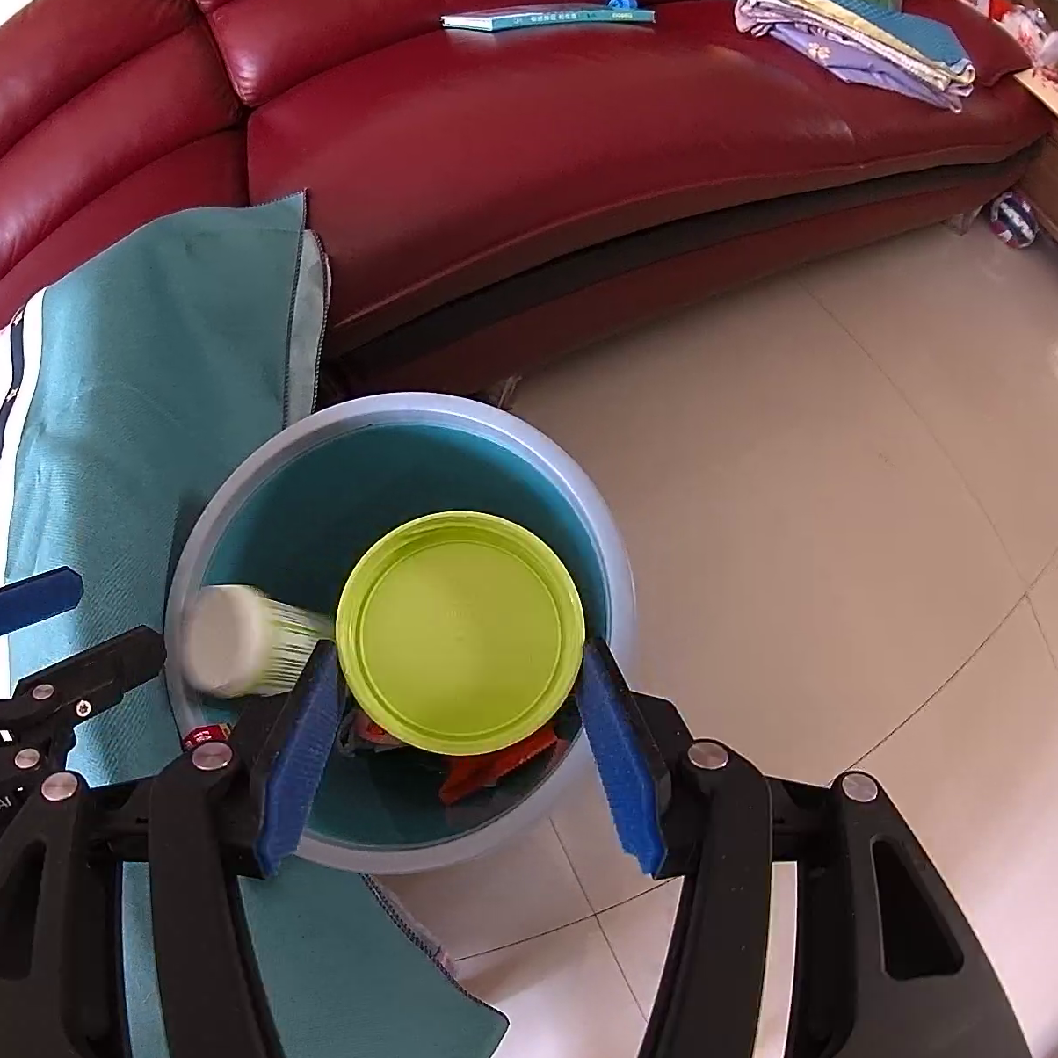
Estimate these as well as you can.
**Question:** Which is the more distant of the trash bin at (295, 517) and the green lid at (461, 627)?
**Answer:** the trash bin

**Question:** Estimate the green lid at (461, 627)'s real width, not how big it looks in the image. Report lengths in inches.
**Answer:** roughly 2.2 inches

